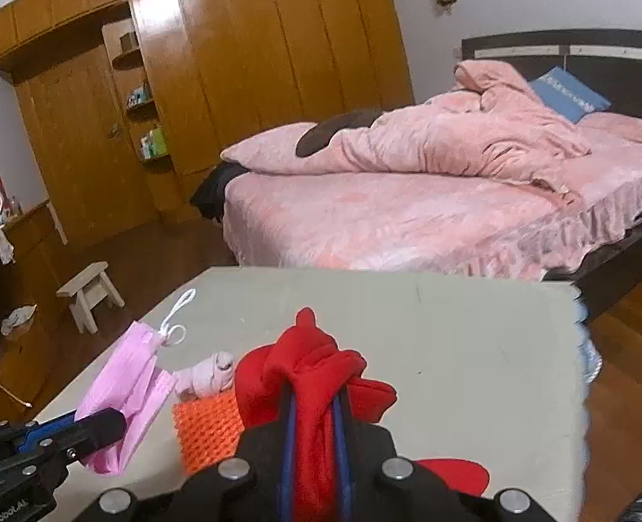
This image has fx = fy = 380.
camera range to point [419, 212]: 83.0cm
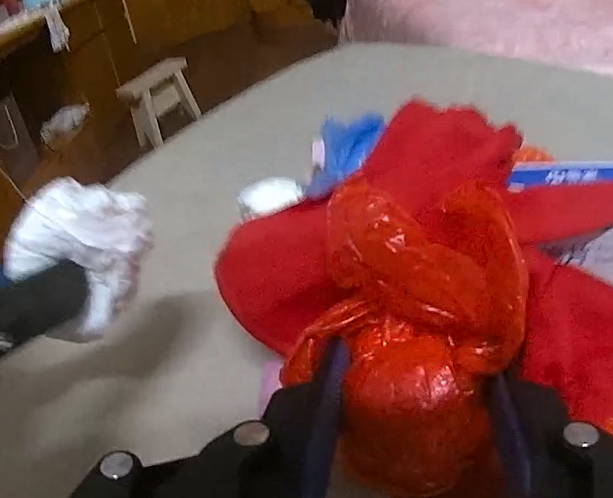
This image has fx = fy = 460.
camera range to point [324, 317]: 12.2cm
